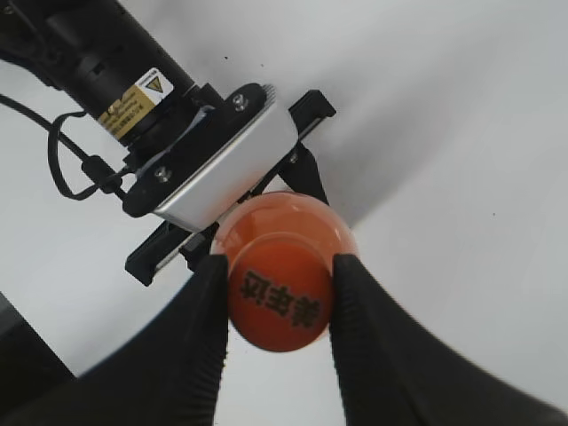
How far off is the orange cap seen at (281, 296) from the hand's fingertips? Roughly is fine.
0.01 m
